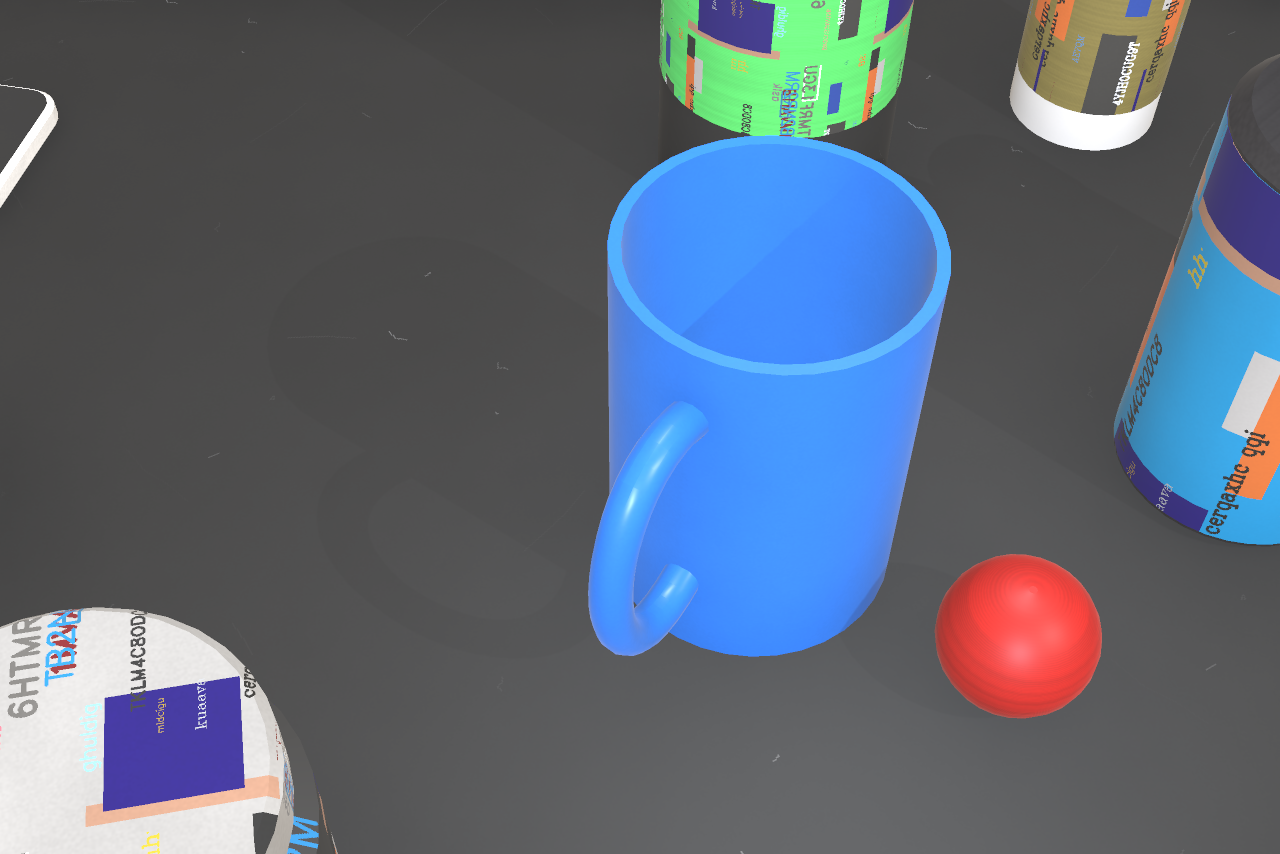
The ball @ (1018, 636) lies at a distance from the surface at (522, 676) of about 12.4 cm.
Between the mug @ (758, 435) and the surface at (1029, 78), the distance is 24.8 cm.
Going straight from the surface at (42, 47) to the surface at (666, 294) covers 29.5 cm.
The depth gap between the mug @ (758, 435) and the farther surface at (1029, 78) is 19.2 cm.
The surface at (42, 47) appears at a camera distance of 57.6 cm.
In the comparison between the surface at (2, 729) and the ball @ (1018, 636), the closer to the camera is the surface at (2, 729).
